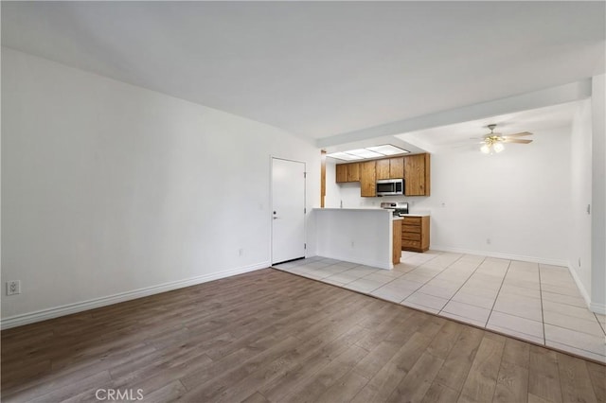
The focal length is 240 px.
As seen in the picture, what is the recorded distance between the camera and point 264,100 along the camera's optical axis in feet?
11.2

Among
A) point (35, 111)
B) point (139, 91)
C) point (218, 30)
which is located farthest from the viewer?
point (139, 91)

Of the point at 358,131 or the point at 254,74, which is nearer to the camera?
the point at 254,74

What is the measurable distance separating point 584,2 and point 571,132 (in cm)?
402

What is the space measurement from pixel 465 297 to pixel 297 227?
3.05 meters

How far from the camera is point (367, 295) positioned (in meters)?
3.16

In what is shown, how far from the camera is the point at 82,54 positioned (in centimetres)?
239

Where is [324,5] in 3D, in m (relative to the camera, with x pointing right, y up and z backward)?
(0.15, 1.41, -1.76)

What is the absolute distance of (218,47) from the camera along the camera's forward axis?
2.26 meters

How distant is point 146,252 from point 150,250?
5 centimetres

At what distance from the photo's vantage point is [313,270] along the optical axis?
4355mm

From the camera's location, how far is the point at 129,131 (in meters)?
2.97

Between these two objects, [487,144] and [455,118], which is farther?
[487,144]

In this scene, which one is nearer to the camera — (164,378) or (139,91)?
(164,378)

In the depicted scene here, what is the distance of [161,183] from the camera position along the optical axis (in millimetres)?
3234

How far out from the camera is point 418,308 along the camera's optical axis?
2758 millimetres

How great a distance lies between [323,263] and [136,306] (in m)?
3.08

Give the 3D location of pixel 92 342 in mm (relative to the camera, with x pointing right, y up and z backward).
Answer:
(-1810, -1216, -2100)

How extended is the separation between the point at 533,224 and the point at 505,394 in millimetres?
4858

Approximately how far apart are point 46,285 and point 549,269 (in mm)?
7320

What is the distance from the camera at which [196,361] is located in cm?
186

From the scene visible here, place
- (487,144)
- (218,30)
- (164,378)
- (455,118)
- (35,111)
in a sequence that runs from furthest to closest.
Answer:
1. (487,144)
2. (455,118)
3. (35,111)
4. (218,30)
5. (164,378)

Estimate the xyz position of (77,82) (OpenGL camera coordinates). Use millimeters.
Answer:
(-2442, 1285, -2643)
